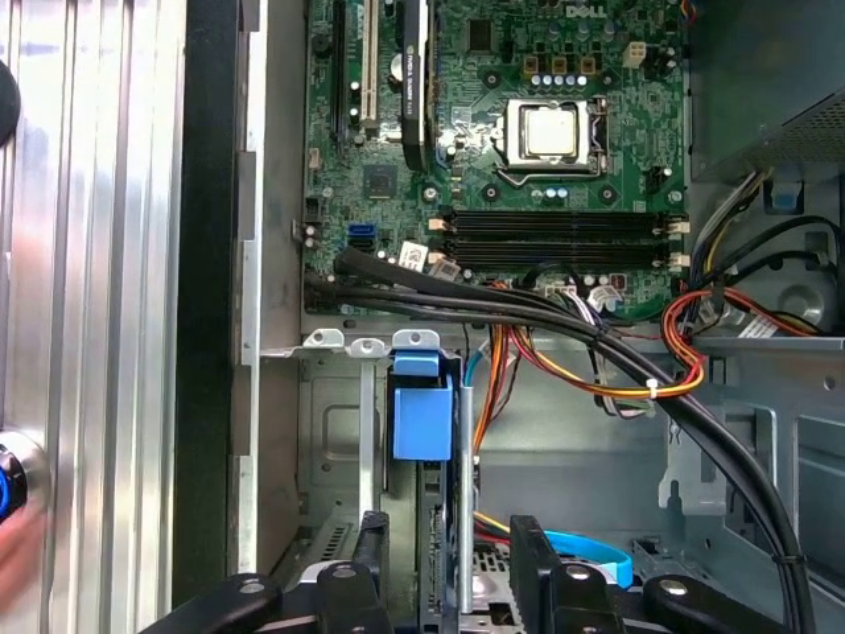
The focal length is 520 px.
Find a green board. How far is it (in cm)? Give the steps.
Position in the image: (571, 32)
Opposite edges: (305, 148), (683, 96)
Size in pixels = √((683 − 305)² + (148 − 96)²) = 382 px
True size ≈ 25.1 cm
Depth = focal length × true size ÷ size in pixels = 520 × 25.1 ÷ 382 = 34.2 cm
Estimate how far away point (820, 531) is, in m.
0.281
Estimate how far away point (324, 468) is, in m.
0.344
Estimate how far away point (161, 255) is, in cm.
35.4
